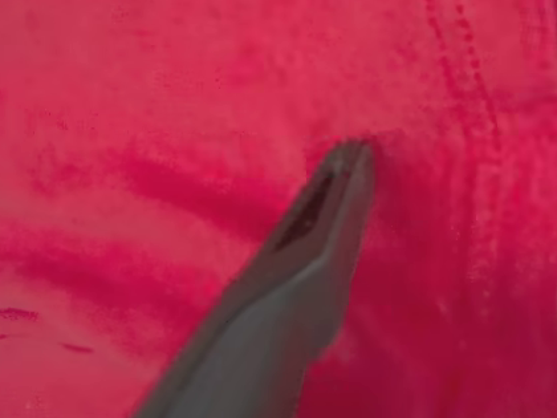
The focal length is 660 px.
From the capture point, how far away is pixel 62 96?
14.0 cm

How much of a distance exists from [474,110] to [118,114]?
0.230 ft

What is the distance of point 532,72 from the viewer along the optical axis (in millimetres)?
85

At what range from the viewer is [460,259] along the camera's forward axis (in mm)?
104

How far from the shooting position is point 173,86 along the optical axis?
0.405 ft

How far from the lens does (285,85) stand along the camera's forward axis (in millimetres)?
110

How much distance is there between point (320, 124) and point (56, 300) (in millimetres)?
76

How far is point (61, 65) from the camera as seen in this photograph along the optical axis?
0.137 m

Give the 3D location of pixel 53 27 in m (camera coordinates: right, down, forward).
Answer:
(-0.041, -0.034, 0.134)

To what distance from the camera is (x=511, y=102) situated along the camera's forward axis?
8.9 centimetres

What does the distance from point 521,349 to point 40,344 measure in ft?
0.396

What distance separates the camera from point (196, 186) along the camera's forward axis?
0.425 feet

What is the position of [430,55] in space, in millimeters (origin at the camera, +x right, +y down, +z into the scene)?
(21, -22, 93)

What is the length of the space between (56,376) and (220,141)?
86mm

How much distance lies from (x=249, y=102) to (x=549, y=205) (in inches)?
2.11

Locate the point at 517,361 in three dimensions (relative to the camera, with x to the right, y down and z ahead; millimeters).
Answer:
(38, 25, 104)

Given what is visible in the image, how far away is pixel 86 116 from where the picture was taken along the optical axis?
0.453 feet
